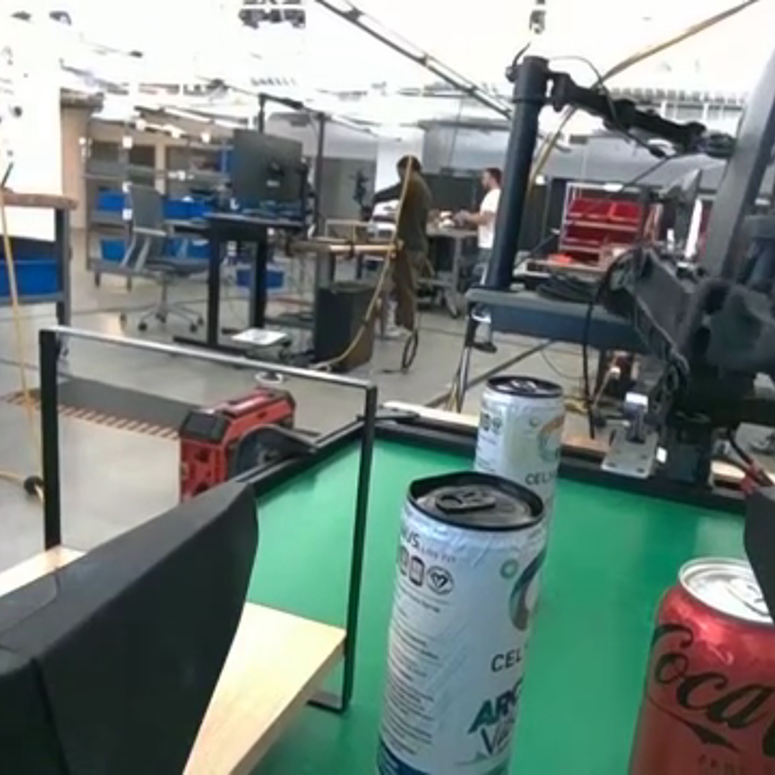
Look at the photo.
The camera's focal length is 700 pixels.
Input: Rebuilding this photo as paper cutout layers, should the dark lid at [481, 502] be placed behind the silver-topped can at [524, 431]? Format: JSON
Output: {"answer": "no"}
Input: In a depth image where larger numbers mean farther from the camera, which would have the larger value, the dark lid or the silver-topped can at [524, 431]? Format: JSON
Output: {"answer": "the silver-topped can"}
Input: Which way should I push the red can at [724, 707] to get it closer to the black-topped can at [470, 556]: left or right, from the camera's view? Format: JSON
Output: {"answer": "left"}
Input: Camera's-eye view: which sideways move, right or left, would carry the gripper clear of the red can at [724, 707]? Format: JSON
Output: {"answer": "left"}
Input: Reading the picture downward from its upper edge, which comes last, the silver-topped can at [524, 431] or the black-topped can at [470, 556]? Format: JSON
Output: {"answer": "the black-topped can"}
